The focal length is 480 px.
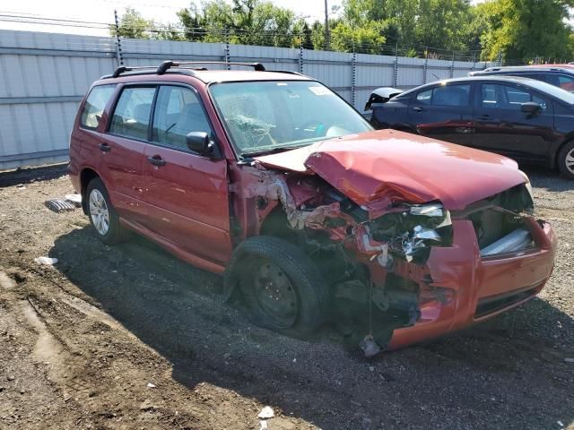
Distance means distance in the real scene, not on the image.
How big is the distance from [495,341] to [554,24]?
32159 mm

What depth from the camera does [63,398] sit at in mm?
2910

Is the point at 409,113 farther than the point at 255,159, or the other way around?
the point at 409,113

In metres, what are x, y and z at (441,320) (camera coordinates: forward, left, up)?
(2.75, -0.89, -0.61)

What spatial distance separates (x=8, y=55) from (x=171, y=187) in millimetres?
7326

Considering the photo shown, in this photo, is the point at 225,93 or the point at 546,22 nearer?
the point at 225,93

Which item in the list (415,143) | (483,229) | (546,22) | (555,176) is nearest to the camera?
(483,229)

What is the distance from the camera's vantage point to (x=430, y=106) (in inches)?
350

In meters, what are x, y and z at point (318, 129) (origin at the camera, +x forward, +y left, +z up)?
(4.17, -0.28, 0.75)

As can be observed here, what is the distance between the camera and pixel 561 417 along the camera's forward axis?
2.61 meters

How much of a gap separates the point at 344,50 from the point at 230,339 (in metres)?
44.3

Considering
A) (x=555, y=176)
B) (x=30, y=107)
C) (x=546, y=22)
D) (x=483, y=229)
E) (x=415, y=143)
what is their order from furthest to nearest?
(x=546, y=22), (x=30, y=107), (x=555, y=176), (x=415, y=143), (x=483, y=229)

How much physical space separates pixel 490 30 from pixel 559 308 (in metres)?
35.2

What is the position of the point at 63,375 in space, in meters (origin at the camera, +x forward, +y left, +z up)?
(3.13, 1.46, -1.05)

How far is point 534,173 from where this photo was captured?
27.6 ft

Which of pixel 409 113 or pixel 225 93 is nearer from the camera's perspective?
pixel 225 93

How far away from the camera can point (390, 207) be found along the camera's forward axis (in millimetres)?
2869

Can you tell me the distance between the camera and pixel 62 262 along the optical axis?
4.98 metres

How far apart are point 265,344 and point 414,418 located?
1.16 meters

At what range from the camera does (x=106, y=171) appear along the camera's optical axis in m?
5.00

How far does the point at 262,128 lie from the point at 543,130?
5740mm

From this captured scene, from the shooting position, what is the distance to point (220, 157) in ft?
11.8

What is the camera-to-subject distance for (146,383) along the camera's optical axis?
3.01 meters
